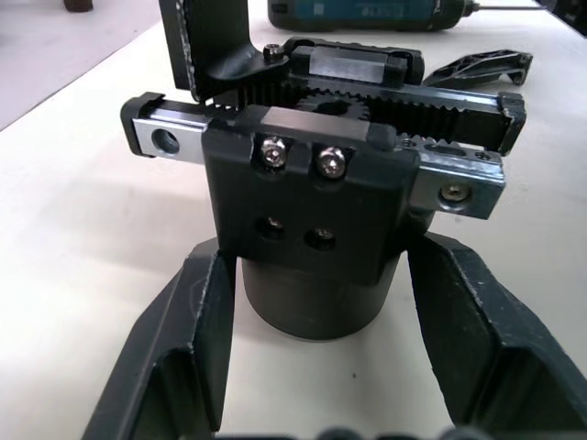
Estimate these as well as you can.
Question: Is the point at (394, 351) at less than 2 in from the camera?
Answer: no

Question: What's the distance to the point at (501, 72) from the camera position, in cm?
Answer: 23.1

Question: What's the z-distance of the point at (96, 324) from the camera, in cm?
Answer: 10.6

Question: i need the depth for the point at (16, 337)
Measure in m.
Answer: 0.103

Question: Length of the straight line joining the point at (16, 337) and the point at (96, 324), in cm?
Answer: 2.3

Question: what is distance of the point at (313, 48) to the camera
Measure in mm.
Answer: 86

